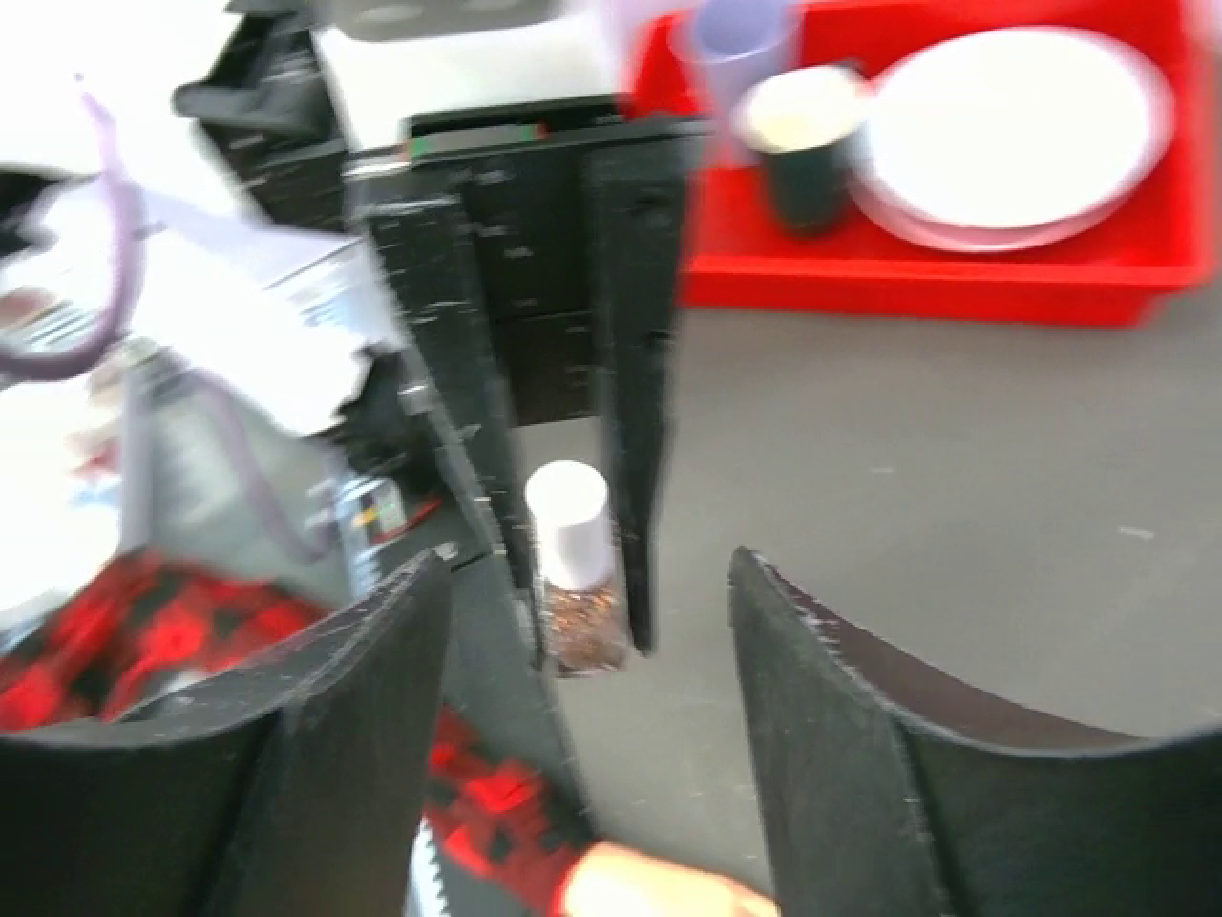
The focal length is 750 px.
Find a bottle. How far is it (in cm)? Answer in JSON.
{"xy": [579, 587], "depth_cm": 17.5}
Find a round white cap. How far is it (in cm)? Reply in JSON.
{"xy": [566, 491], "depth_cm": 15.7}
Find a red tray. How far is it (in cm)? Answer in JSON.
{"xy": [1096, 277], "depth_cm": 47.2}
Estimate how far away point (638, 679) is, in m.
0.53
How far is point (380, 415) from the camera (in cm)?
52.8
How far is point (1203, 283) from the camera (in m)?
0.53
